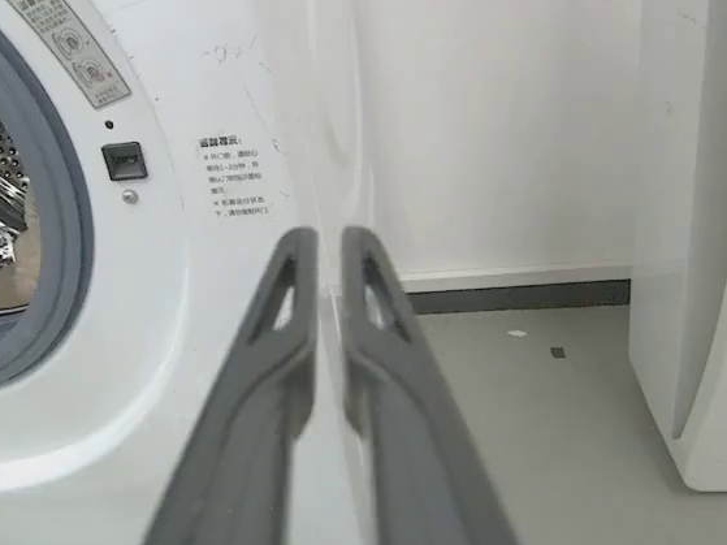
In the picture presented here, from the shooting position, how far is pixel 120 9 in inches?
11.42

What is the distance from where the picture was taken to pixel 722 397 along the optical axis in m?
0.60

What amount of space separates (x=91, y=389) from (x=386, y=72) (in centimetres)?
54.1

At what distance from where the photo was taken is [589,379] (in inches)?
33.46

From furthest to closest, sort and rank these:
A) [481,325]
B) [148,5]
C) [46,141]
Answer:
[481,325] > [46,141] > [148,5]

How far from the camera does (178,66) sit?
303 millimetres

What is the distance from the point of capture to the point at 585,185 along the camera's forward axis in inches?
33.90

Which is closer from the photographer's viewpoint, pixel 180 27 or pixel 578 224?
pixel 180 27

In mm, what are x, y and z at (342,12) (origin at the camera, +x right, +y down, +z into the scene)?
(-22, -271, 644)

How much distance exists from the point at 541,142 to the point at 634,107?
0.12 meters

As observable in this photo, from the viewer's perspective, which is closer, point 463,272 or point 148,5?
point 148,5

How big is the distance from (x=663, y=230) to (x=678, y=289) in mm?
60

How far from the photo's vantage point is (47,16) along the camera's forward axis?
1.024ft

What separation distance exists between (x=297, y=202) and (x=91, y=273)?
0.16 metres

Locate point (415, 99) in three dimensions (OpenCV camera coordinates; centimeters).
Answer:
(6.7, -22.6, 82.2)

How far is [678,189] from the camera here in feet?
1.88

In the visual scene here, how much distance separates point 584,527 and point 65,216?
57.7 centimetres

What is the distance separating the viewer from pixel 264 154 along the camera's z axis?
0.33 m

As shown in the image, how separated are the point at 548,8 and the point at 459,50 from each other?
0.367 ft

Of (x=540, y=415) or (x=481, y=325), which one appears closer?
(x=540, y=415)

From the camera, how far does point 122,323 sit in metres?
0.42

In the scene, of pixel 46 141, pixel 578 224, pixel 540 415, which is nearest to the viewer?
pixel 46 141

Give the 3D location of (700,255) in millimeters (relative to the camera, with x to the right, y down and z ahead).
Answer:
(289, -16, 571)
